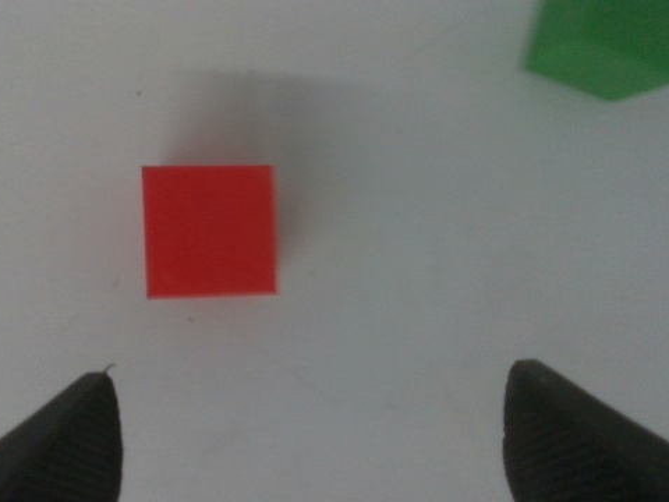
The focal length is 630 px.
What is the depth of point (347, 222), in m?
0.297
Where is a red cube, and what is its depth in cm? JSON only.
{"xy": [209, 229], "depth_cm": 23.9}
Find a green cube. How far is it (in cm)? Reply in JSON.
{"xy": [612, 41], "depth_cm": 26.1}
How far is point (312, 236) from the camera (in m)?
0.296
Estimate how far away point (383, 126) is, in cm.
29.9
